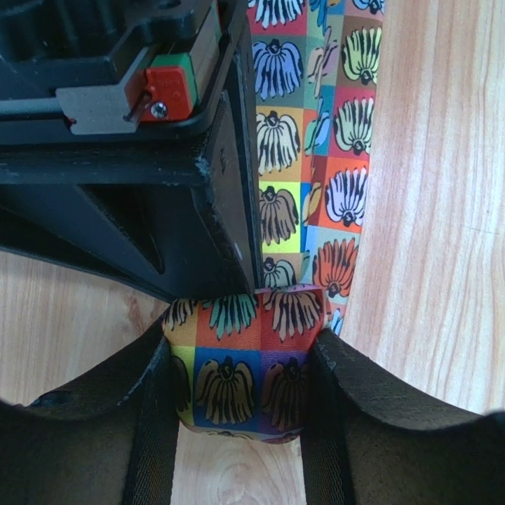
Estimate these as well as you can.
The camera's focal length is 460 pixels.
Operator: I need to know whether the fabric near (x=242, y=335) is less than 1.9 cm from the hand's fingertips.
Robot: No.
